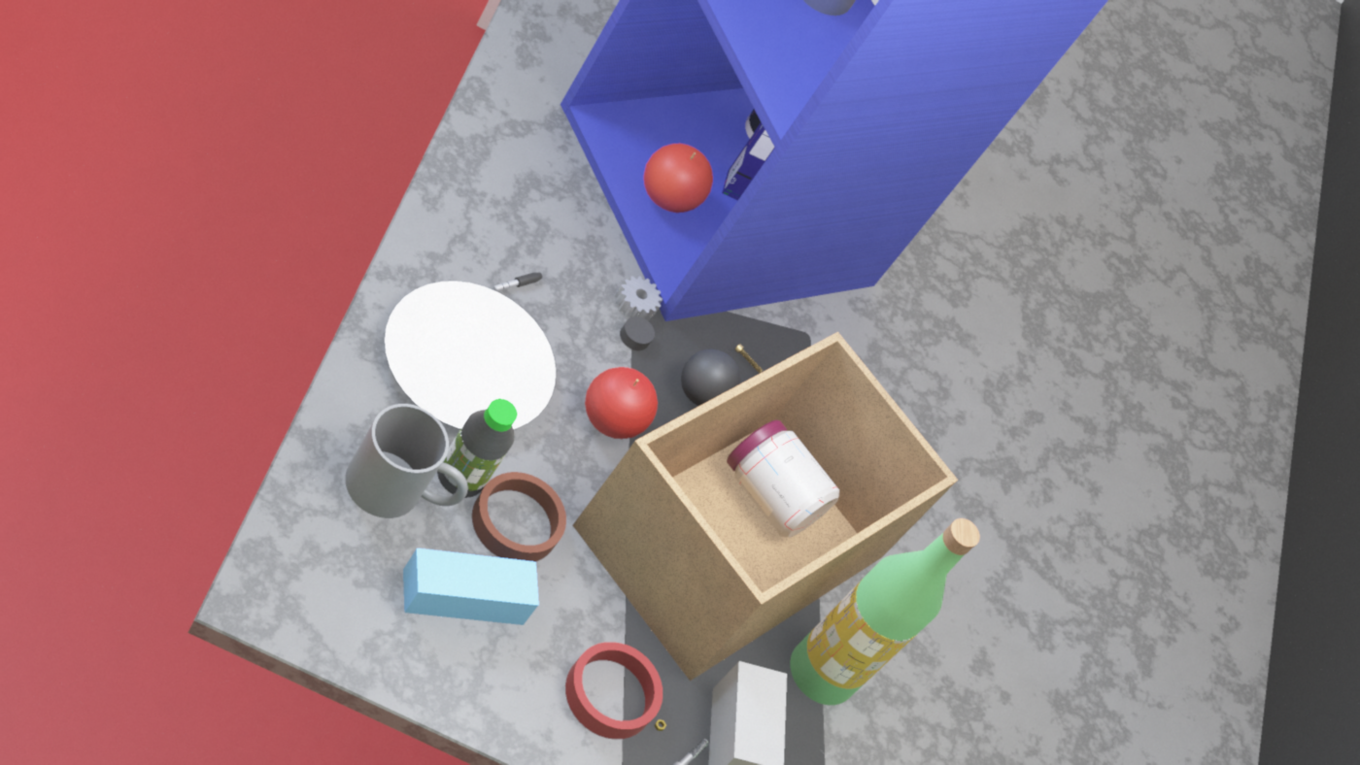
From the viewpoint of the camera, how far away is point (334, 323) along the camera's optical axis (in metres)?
3.422

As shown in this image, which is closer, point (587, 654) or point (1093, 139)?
point (587, 654)

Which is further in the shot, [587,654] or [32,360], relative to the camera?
[32,360]

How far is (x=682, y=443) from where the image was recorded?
7.531 ft

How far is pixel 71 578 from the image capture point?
119.09 inches

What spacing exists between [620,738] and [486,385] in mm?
405

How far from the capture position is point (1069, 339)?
9.076ft

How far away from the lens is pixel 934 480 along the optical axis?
2347mm

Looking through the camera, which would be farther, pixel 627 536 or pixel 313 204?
pixel 313 204

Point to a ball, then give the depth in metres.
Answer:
(708, 376), 2.425 metres

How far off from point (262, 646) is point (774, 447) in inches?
23.02

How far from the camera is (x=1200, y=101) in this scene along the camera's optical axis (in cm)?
312.8

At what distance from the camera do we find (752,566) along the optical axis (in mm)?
2381

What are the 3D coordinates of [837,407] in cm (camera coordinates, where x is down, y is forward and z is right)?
(2.6, 240.9, 16.7)

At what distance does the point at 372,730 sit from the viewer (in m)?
3.082

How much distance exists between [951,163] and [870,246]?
0.154 meters

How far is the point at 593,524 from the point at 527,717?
0.723ft

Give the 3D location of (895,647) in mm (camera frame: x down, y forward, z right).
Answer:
(260, 2228, 211)

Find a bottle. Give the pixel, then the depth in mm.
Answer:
(878, 617), 2196 mm
